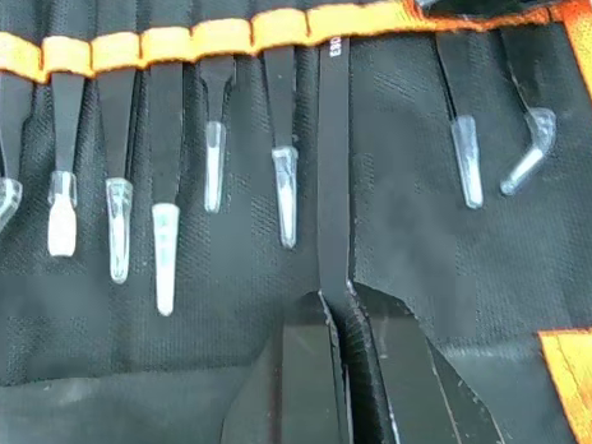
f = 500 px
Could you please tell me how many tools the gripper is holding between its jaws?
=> The gripper is holding one tool between its jaws.
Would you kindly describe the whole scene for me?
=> A row of dark, slim tools that look like tweezers is tucked into an orange band on a black textured fabric holder. Most of their tips are covered with clear or whitish protective sleeves. Dark gripper jaws reach in from the bottom and close around one of the tools near the middle.
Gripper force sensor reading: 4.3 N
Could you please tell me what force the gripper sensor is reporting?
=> The gripper force sensor is reporting 4.3 N.
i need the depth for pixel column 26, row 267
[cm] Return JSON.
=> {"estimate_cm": 12.2}
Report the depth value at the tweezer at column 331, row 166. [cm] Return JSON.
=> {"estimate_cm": 12.7}
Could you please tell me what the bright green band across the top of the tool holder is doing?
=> The band across the top is actually orange rather than green, and it holds the tools in place.
